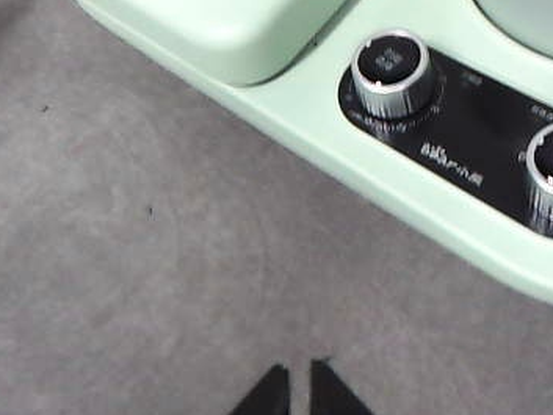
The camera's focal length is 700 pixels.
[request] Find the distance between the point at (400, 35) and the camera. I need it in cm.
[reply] I'd say 30.1 centimeters.
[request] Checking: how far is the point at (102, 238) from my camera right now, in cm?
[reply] Looks like 39.2 centimeters.
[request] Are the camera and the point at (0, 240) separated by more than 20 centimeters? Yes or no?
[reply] yes
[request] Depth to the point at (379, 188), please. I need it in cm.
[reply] Roughly 29.9 centimeters from the viewpoint.
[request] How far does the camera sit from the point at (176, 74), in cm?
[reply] About 39.1 centimeters.
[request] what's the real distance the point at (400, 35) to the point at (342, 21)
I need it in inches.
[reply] 1.8 inches or so.
